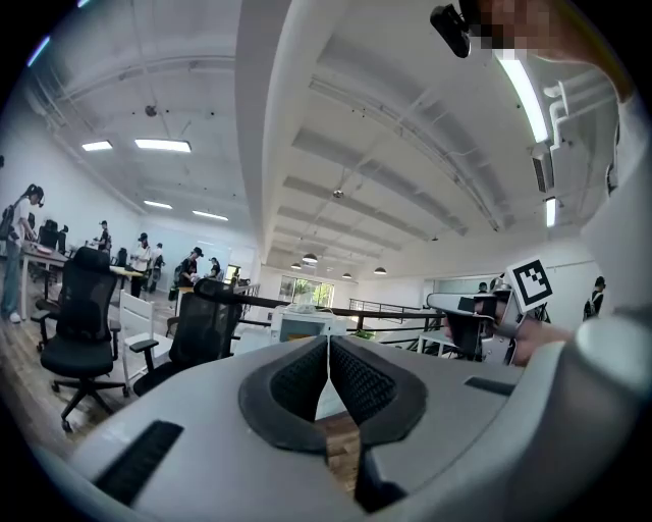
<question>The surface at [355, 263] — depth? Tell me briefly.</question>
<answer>7.1 m, roughly.</answer>
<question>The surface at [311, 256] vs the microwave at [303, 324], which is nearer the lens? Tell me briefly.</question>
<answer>Should be the microwave at [303, 324].</answer>
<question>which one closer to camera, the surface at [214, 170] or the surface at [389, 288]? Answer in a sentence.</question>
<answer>The surface at [214, 170] is closest.</answer>
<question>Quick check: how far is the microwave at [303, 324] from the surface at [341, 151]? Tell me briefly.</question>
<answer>Close to 3.0 m.</answer>
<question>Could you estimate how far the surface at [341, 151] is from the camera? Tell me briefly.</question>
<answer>2.5 m.</answer>
